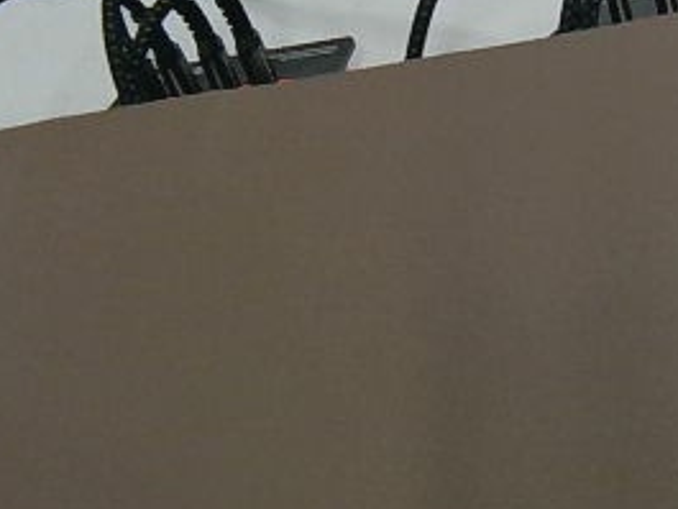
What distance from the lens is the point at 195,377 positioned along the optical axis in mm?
272

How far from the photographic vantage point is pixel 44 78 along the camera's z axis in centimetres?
54.0

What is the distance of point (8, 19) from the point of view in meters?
0.58

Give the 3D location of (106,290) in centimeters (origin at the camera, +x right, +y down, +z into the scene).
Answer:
(-5.6, 0.9, 29.9)

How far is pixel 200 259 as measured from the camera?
0.29 m

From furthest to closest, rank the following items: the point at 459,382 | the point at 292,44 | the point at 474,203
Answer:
the point at 292,44 > the point at 474,203 > the point at 459,382

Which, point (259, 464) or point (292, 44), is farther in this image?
point (292, 44)

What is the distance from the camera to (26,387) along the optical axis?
289 millimetres

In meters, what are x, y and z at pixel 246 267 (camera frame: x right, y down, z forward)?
(-0.021, 0.003, 0.286)

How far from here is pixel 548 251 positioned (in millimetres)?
256

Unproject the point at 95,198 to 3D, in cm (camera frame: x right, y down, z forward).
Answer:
(-6.2, -1.4, 31.9)

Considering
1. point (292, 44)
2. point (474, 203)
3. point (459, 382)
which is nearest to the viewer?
point (459, 382)

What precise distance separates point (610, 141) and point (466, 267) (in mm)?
45

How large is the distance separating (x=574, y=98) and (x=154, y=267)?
109 mm

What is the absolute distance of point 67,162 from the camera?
0.33 m

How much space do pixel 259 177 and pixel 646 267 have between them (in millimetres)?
104

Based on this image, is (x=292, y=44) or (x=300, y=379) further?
(x=292, y=44)

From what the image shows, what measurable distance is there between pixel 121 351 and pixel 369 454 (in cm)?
7.2

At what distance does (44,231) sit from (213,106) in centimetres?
5.4

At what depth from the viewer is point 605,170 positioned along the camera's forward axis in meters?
0.26

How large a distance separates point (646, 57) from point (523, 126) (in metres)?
0.03

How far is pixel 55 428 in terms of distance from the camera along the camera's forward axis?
0.28 m
